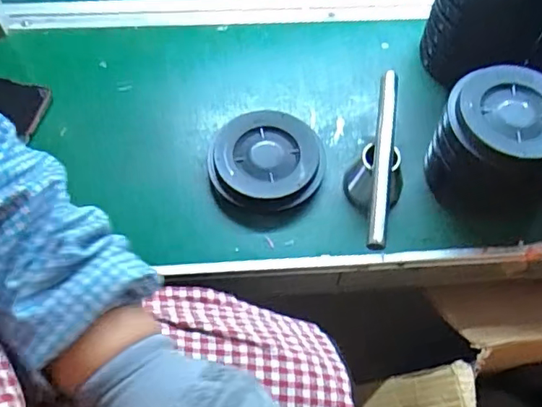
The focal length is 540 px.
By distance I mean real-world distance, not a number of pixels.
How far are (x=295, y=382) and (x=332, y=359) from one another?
4.3 centimetres

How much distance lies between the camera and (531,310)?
0.67m

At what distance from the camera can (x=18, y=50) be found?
2.178ft

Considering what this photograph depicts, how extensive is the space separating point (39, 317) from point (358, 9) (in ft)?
1.90

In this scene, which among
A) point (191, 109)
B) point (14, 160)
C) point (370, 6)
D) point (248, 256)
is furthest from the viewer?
point (370, 6)

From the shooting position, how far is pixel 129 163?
599 millimetres

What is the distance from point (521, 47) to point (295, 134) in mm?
272

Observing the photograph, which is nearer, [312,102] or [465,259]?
[465,259]

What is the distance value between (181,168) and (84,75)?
0.17m

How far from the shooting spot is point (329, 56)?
684 mm

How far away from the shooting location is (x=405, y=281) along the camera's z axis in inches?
27.49

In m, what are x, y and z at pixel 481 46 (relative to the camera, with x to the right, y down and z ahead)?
(0.232, -0.173, 0.596)

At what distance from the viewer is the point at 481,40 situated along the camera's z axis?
59.5cm

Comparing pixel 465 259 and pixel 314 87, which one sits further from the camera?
pixel 314 87

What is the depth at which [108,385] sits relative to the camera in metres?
0.29

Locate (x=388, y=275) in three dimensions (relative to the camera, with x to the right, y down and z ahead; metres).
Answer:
(0.151, 0.092, 0.691)

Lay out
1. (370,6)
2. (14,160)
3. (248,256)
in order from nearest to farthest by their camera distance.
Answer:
(14,160)
(248,256)
(370,6)

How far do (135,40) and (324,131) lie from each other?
0.851 feet

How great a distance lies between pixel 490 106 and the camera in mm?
517

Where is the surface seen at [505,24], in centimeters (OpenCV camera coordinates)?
(24.5, -18.7, 56.5)

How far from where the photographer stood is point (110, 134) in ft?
2.02

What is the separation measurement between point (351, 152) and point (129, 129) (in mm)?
250

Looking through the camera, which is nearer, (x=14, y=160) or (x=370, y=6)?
(x=14, y=160)
